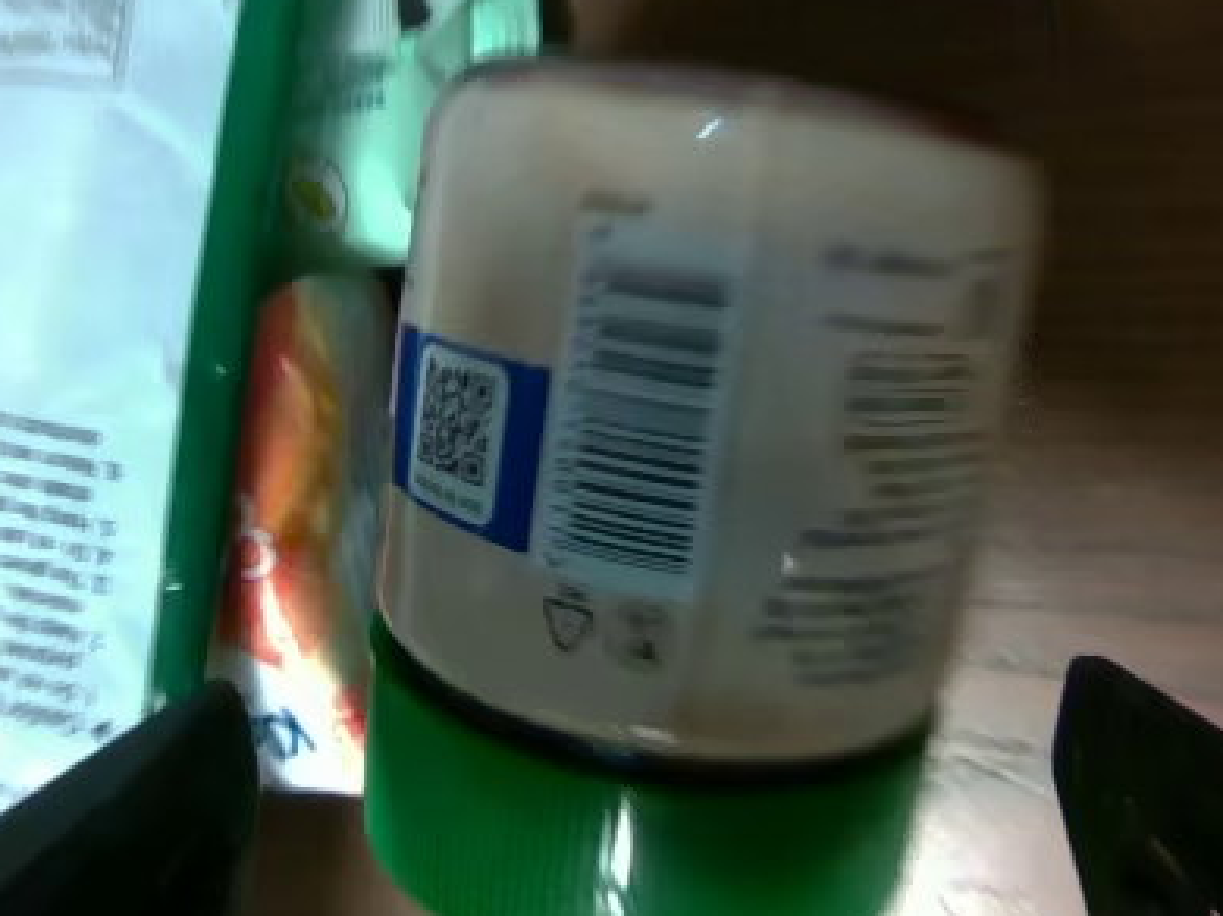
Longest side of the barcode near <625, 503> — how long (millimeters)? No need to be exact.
28 millimetres
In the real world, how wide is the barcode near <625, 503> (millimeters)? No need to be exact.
13 millimetres
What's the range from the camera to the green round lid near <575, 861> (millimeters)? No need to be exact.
87 millimetres
